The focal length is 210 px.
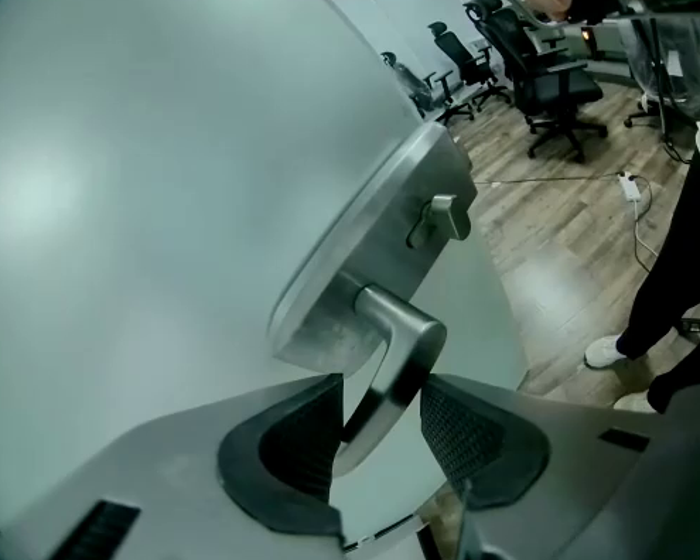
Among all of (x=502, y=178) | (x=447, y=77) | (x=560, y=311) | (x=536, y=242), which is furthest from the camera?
(x=447, y=77)

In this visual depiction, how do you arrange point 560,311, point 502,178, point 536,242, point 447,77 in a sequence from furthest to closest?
1. point 447,77
2. point 502,178
3. point 536,242
4. point 560,311

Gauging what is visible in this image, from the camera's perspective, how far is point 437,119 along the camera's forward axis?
227.5 centimetres

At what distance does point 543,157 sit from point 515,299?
115.6 centimetres

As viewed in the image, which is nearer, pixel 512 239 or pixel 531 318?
pixel 531 318

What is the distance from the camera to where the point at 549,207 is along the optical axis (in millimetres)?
888

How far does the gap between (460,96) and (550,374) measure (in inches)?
123.47

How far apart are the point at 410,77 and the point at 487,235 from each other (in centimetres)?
213.0

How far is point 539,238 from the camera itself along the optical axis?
2.885ft

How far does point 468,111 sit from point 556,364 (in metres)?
3.015

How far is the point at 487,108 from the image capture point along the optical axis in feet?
6.110

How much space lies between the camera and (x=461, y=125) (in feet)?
6.782

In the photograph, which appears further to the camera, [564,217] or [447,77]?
[447,77]

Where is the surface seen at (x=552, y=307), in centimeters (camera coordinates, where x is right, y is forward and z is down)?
(90.2, 70.9, 13.7)

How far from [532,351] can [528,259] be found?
48.8 centimetres

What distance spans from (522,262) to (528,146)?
1.147 metres

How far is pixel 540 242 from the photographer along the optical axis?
86.4cm

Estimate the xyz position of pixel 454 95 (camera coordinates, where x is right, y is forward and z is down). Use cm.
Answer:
(122.1, 191.8, -230.7)

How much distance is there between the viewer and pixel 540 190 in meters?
0.968

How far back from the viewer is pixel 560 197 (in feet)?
2.777

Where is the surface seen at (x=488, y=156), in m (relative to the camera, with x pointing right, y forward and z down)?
(1.202, 1.479, -1.110)

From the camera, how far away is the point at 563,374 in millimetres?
567
